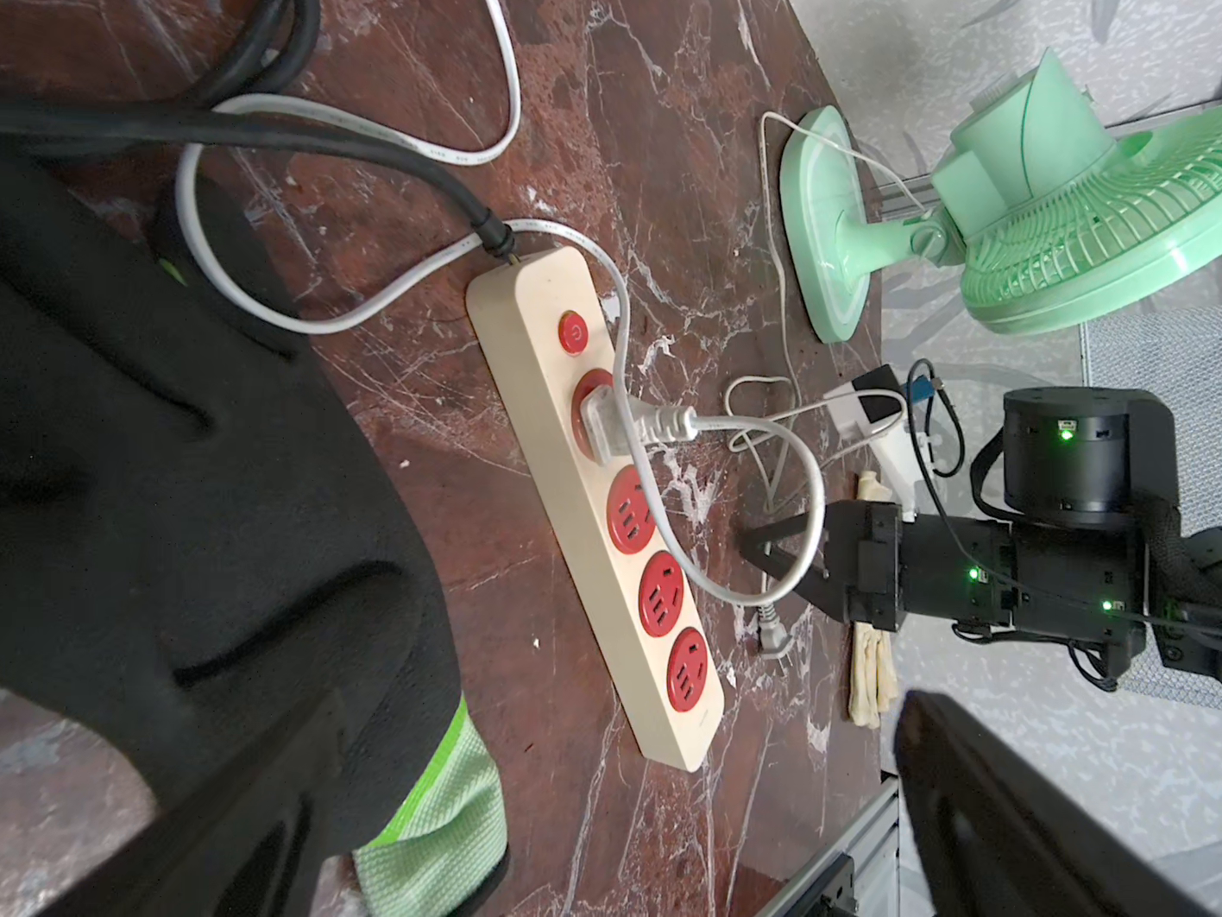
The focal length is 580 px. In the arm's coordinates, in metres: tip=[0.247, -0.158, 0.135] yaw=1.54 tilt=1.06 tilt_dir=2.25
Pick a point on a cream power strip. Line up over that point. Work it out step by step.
Cream power strip: pixel (533, 306)
Where the gripper would land: (301, 629)
Gap right in the picture ≈ 0.071 m
Gap up in the picture ≈ 0.098 m
Picture right, in the arm's axes = (cos(yaw), sin(yaw)) = (cos(1.54), sin(1.54)) = (0.031, 1.000)
Picture up, in the arm's axes = (-sin(yaw), cos(yaw)) = (-1.000, 0.031)
Move = gap right × picture right + gap up × picture up = 0.071 × (0.031, 1.000) + 0.098 × (-1.000, 0.031) = (-0.096, 0.074) m
Target = tip + move = (0.247, -0.158) + (-0.096, 0.074) = (0.151, -0.084) m
Distance to move = √((-0.096)² + 0.074²) = 0.121 m
Lined up before the move (within 0.02 m)? 0.121 ≥ 0.02, so no
